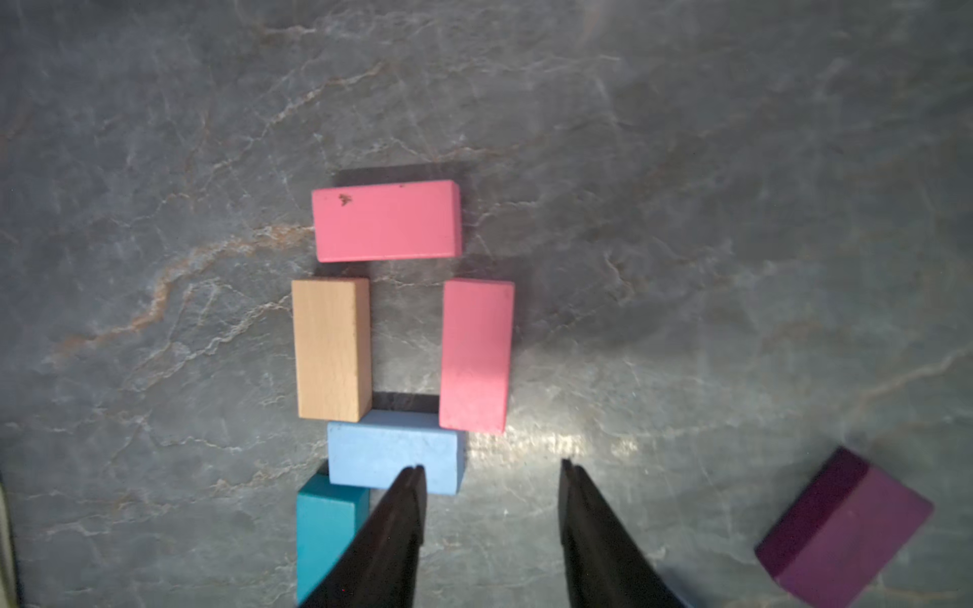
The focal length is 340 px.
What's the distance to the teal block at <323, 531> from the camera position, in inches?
6.4
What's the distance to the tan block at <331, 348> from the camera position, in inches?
6.0
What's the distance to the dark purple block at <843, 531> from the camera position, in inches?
5.3
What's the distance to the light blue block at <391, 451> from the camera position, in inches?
6.0
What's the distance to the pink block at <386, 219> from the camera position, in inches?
5.5
